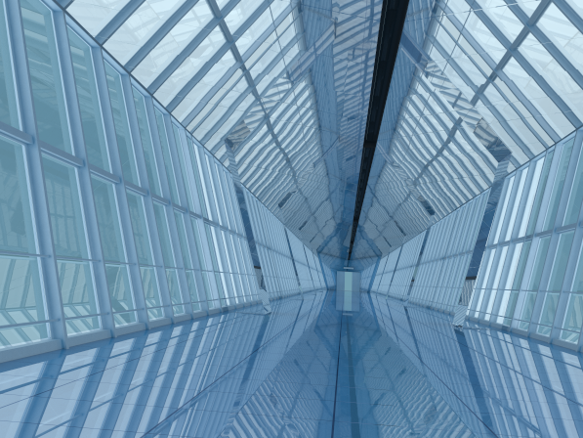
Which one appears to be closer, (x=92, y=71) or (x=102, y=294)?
(x=102, y=294)

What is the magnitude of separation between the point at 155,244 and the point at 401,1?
27.5ft

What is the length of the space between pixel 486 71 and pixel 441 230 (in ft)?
96.0

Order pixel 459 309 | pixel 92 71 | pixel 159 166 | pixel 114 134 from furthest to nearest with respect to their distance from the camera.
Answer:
pixel 92 71
pixel 459 309
pixel 159 166
pixel 114 134

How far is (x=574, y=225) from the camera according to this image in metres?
17.5

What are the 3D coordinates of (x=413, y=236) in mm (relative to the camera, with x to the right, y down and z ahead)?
(8382, 962, 59783)

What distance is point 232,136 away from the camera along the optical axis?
20974mm

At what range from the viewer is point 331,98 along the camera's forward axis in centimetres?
1346

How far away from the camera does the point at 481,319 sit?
21529mm

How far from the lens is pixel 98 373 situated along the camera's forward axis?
7.47 m

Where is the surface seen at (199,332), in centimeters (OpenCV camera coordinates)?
(-141, 166, 1343)

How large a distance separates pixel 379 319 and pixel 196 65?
11868 millimetres

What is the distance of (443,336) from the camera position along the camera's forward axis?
16.9 metres

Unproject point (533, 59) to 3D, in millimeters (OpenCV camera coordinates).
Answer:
(3371, -2191, 11489)

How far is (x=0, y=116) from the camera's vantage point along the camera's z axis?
103 feet

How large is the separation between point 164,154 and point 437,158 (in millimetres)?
14882

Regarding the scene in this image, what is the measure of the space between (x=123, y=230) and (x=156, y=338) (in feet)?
7.96

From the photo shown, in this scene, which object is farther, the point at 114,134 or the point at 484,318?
the point at 484,318

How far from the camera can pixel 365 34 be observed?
9.44 m

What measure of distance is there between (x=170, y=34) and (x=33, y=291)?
57.1 ft

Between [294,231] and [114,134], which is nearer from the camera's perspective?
[114,134]

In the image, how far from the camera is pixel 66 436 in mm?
4716

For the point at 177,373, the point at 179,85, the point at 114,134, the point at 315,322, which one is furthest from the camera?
the point at 315,322
